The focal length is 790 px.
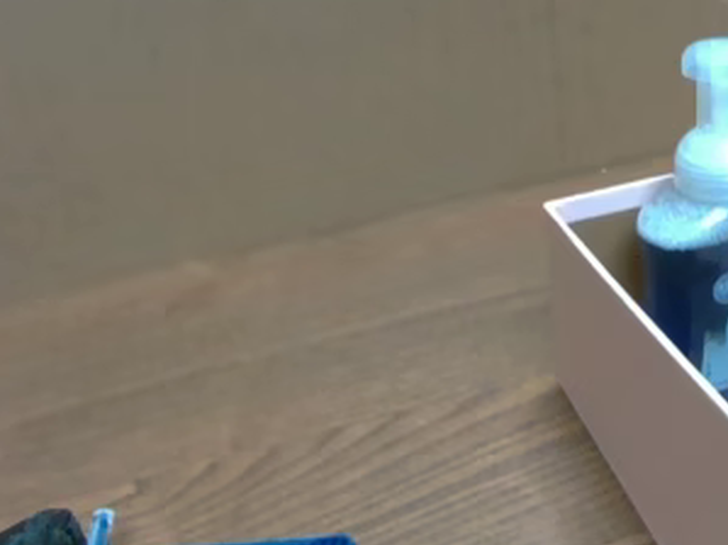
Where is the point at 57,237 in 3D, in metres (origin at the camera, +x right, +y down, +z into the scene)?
(-0.218, -0.026, 0.610)

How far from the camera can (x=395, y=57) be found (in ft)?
1.896

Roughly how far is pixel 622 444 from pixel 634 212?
0.109 m

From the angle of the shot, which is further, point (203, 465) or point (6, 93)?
point (6, 93)

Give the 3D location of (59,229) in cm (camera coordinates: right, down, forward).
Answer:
(-21.6, -3.1, 60.7)

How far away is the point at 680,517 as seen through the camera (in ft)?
0.856

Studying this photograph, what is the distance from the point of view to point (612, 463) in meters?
0.331

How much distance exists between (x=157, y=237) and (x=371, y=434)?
0.291m

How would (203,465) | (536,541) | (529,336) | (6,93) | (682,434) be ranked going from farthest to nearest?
1. (6,93)
2. (529,336)
3. (203,465)
4. (536,541)
5. (682,434)

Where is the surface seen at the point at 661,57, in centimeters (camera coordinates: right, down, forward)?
(23.6, -17.2, 60.1)

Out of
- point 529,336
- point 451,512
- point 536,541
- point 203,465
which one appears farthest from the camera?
point 529,336

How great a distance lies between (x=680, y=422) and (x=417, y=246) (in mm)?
344

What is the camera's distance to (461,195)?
634 mm

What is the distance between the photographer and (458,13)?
1.867ft

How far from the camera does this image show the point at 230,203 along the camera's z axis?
61.3 cm

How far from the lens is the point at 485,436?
37.6cm

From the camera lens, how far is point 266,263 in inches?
23.52

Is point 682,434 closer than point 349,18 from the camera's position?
Yes

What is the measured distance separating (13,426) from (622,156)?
0.476 meters

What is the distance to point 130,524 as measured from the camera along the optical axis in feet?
1.249

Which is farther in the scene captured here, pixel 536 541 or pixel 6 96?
pixel 6 96

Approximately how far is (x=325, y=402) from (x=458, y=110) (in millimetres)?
275

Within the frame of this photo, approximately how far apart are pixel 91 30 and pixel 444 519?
399 mm
